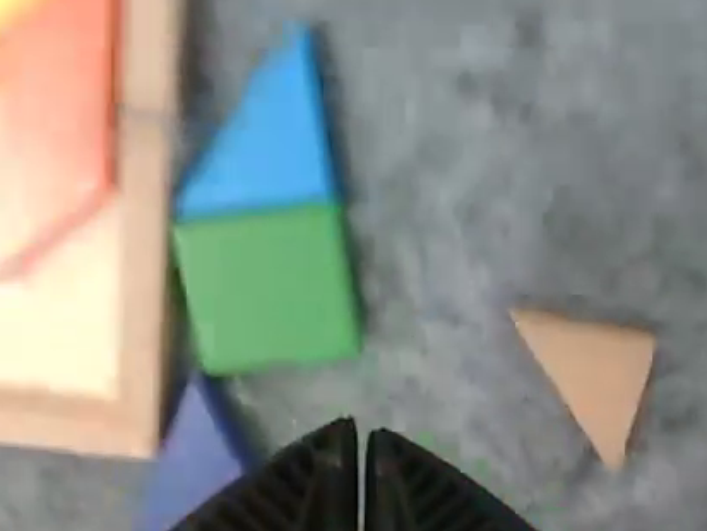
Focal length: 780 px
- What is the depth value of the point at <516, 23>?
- 15.3 cm
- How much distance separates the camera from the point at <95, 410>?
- 17.4 cm
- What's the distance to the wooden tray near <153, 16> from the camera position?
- 14.8 cm
